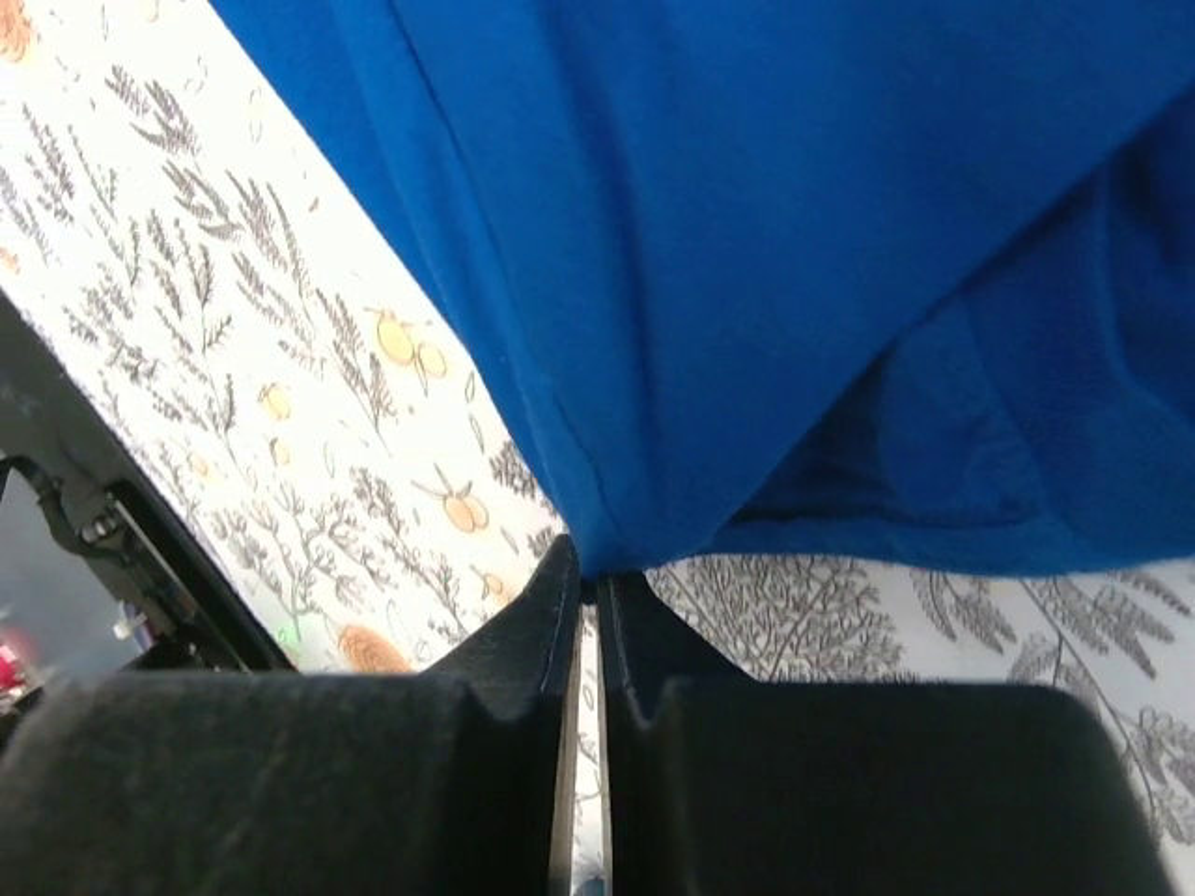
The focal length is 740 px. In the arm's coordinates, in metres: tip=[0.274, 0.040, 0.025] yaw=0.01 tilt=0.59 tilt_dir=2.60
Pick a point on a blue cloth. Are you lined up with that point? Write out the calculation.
Blue cloth: pixel (803, 275)
Going straight down, the gripper lands at: (624, 513)
Error right in the image ≈ 0.032 m
Error up in the image ≈ 0.060 m
Image right, in the arm's axes = (cos(yaw), sin(yaw)) = (cos(0.01), sin(0.01)) = (1.000, 0.010)
Image up, in the arm's axes = (-sin(yaw), cos(yaw)) = (-0.010, 1.000)
Move = error right * image right + error up * image up = 0.032 * (1.000, 0.010) + 0.060 * (-0.010, 1.000) = (0.031, 0.060) m
Goal = tip + move = (0.274, 0.040) + (0.031, 0.060) = (0.305, 0.100) m
Length of the move = sqrt(0.031^2 + 0.060^2) = 0.068 m
Lined up (within 0.02 m)? 0.068 >= 0.02, so no
